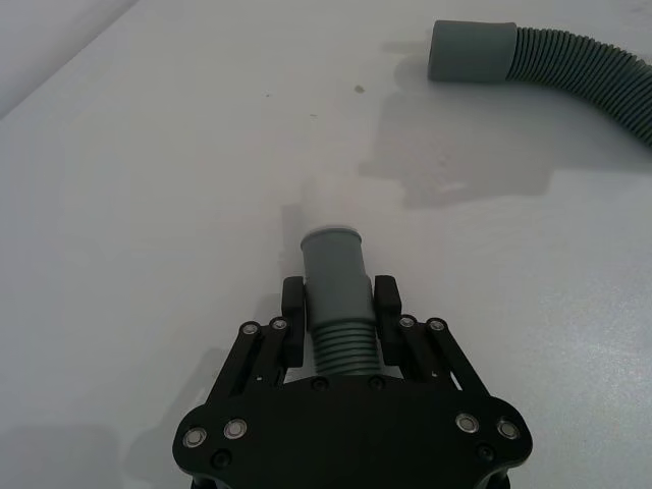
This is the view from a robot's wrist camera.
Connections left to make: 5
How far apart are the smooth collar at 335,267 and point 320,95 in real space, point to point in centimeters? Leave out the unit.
9.7
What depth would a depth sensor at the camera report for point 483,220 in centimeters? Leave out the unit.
17.5
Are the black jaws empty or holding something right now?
They are holding the end of a grey ribbed piece between them.
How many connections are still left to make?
There are 5 connections left to make.
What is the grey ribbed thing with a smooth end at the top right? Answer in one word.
Hose
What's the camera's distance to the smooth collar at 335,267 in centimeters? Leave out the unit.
15.4
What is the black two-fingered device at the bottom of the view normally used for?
It is normally used for gripping and holding objects.
